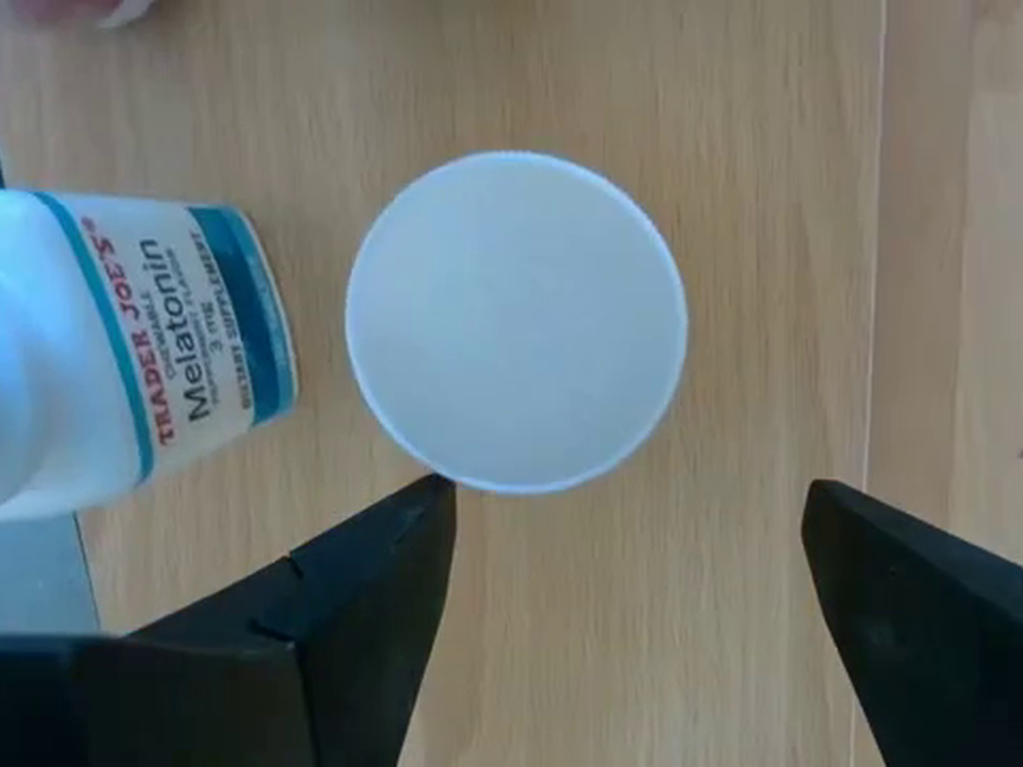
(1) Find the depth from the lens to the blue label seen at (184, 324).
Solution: The blue label seen at (184, 324) sits about 12.4 cm away.
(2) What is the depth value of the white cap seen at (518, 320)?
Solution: The depth is 9.7 cm.
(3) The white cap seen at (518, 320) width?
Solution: I'd estimate 4.8 cm.
